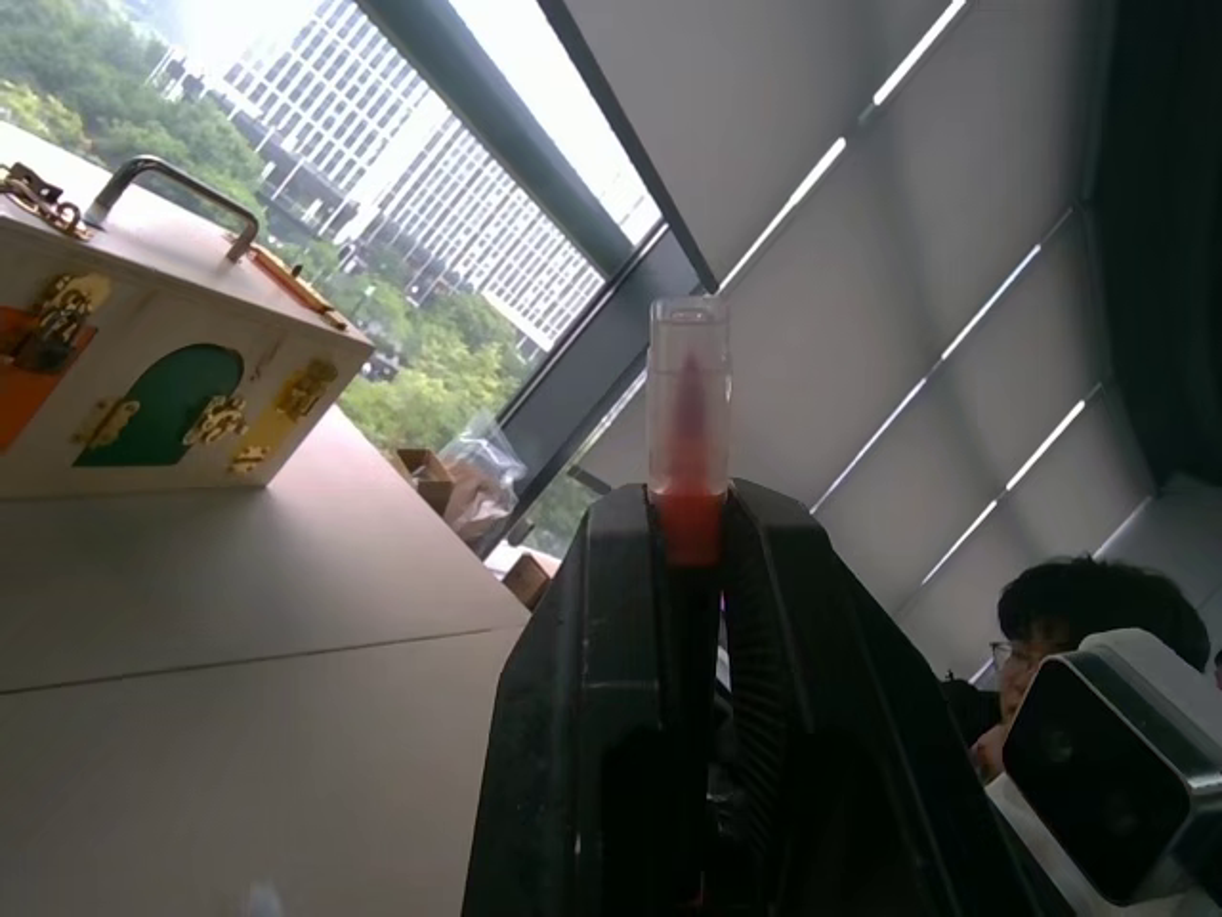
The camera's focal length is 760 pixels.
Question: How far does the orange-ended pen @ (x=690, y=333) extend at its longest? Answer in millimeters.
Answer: I'd say 34 mm.

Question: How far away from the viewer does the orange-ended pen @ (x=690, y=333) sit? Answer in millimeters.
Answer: 95 mm or so.

